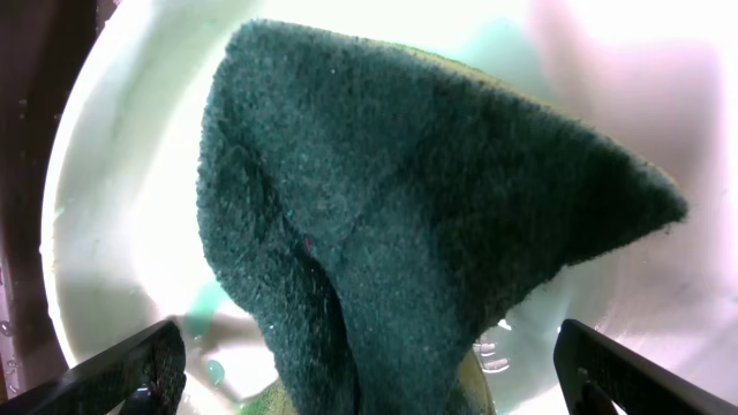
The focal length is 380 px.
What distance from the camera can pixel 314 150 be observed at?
67 mm

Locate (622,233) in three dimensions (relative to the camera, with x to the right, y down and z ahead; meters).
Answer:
(0.045, 0.004, 0.066)

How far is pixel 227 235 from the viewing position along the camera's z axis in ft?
0.23

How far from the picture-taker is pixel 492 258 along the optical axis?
0.07m

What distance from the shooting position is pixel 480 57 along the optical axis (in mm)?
75

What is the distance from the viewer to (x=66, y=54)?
2.97 inches

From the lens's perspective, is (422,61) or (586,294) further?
(586,294)

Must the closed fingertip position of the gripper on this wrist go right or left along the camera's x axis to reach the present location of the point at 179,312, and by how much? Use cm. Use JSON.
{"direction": "left", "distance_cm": 4.6}

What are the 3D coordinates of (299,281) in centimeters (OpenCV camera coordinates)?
(-1.4, 1.4, 7.3)

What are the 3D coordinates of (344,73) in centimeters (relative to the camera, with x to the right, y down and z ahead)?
(-0.4, -2.3, 6.4)

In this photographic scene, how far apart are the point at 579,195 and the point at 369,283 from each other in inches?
1.60

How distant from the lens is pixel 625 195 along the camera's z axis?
0.06 m

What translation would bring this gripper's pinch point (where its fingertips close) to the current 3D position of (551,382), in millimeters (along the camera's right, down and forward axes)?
(52, 14, 8)

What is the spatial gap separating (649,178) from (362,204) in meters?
0.05

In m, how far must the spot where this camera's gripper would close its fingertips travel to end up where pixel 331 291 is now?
0.03

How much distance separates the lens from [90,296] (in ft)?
0.27

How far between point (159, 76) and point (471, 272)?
0.229 feet

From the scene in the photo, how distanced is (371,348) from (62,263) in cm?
6.6

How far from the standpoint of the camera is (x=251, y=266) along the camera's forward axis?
73 millimetres

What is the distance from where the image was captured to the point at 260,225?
72 millimetres

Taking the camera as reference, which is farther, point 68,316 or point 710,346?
point 710,346

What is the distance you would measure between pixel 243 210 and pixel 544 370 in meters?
0.09

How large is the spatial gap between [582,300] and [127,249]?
0.369 feet

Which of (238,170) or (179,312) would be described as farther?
(179,312)
